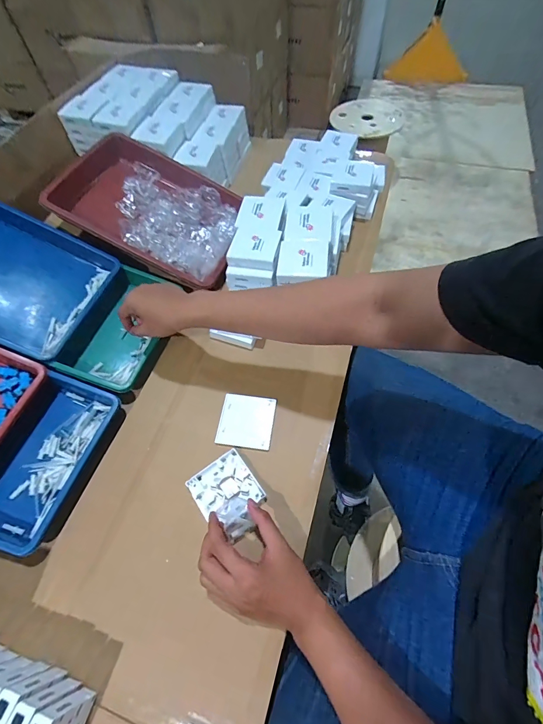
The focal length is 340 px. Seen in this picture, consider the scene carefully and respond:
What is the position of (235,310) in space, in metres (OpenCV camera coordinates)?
(-0.048, -0.068, 0.445)

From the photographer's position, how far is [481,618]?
34.0 cm

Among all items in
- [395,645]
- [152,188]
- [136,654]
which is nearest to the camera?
[395,645]

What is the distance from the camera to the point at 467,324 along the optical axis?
293mm

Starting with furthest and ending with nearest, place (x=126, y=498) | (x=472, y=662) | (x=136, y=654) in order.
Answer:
(x=126, y=498), (x=136, y=654), (x=472, y=662)

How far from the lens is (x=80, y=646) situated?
16.14 inches

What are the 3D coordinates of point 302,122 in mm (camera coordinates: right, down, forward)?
(175, -1368, 1928)

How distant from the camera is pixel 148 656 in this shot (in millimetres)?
413

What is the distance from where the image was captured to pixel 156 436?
569 millimetres

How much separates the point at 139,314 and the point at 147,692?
0.474 meters

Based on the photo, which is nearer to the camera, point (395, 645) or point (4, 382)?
point (395, 645)

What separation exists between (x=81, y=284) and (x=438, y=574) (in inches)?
28.11

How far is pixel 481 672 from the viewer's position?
32.2 cm

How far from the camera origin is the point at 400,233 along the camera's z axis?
1653 mm

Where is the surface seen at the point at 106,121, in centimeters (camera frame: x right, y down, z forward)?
(-35.1, -51.2, 71.8)

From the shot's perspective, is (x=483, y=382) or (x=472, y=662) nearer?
(x=472, y=662)

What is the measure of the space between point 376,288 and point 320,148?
662mm

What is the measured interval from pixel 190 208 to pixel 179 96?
0.293 m

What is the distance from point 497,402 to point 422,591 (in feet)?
1.040

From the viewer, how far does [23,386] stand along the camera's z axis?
0.528 m

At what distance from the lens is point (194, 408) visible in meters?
0.583

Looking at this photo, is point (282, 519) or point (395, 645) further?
point (282, 519)

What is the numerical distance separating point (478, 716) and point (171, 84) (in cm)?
115.8
